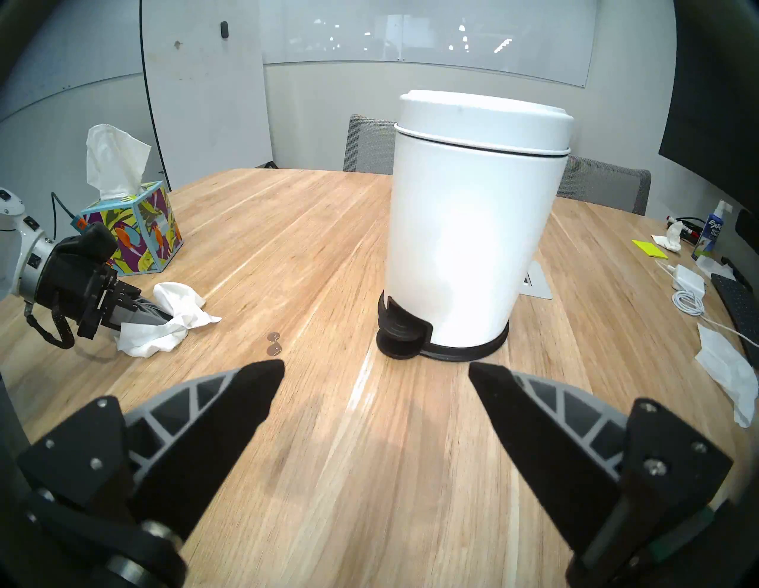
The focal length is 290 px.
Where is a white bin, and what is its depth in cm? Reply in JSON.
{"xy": [478, 168], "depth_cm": 21.6}
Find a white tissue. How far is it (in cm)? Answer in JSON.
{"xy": [117, 158], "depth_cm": 38.1}
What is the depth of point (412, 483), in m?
0.23
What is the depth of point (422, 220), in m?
0.26
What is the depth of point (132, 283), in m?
0.44
